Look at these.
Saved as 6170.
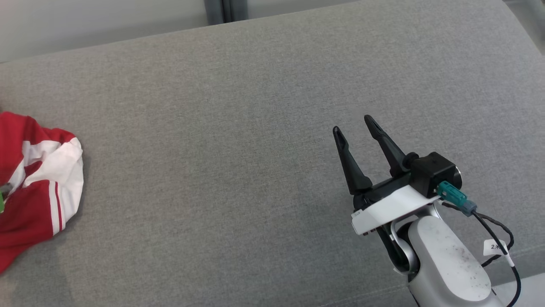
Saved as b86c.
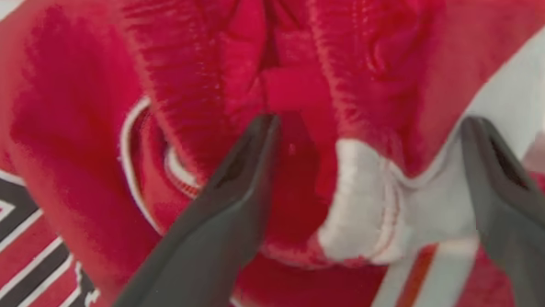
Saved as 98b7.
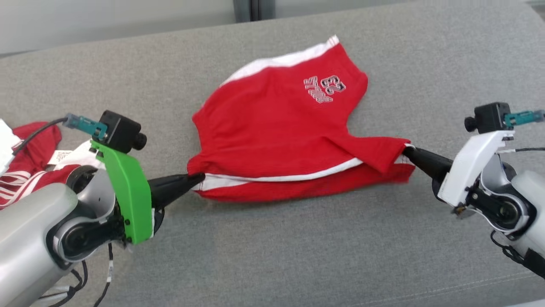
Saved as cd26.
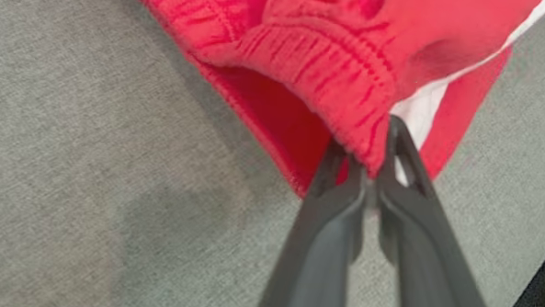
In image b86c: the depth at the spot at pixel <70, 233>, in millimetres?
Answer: approximately 132mm
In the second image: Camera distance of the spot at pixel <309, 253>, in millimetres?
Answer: approximately 99mm
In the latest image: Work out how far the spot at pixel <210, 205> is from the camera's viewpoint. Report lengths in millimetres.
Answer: approximately 201mm
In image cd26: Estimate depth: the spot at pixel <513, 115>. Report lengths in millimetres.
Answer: approximately 263mm
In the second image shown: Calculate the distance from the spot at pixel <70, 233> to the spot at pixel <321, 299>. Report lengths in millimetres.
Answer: approximately 70mm
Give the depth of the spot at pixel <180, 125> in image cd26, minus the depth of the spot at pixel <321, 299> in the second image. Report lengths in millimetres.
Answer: 95mm
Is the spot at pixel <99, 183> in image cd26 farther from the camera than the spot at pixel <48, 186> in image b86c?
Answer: yep
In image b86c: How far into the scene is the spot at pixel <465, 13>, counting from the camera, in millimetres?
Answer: approximately 87mm
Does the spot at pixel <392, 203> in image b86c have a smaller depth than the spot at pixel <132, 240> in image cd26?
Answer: yep
